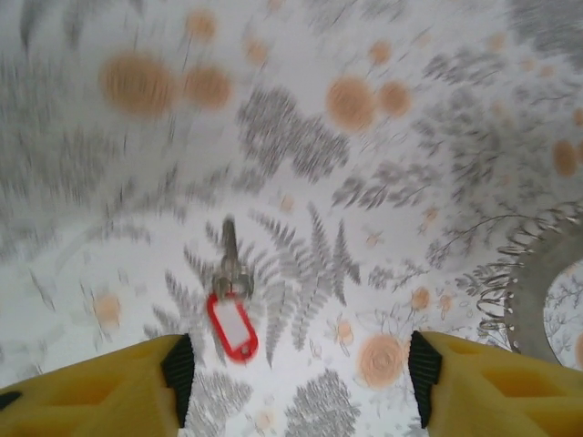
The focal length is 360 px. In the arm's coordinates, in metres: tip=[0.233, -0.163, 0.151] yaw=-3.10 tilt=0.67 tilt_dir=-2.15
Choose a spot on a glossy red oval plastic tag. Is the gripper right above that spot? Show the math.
Glossy red oval plastic tag: pixel (228, 314)
Spot straight below the gripper: (208, 292)
Gap right in the picture ≈ 0.012 m
Gap up in the picture ≈ -0.015 m
Picture right, in the arm's axes = (cos(yaw), sin(yaw)) = (cos(-3.10), sin(-3.10)) = (-0.999, -0.042)
Picture up, in the arm's axes = (-sin(yaw), cos(yaw)) = (0.042, -0.999)
Move = gap right × picture right + gap up × picture up = 0.012 × (-0.999, -0.042) + (-0.015) × (0.042, -0.999) = (-0.013, 0.014) m
New position = tip + move = (0.233, -0.163) + (-0.013, 0.014) = (0.220, -0.149) m
Length of the move = √((-0.013)² + 0.014²) = 0.019 m
Lined up (within 0.02 m)? 0.019 < 0.02, so yes
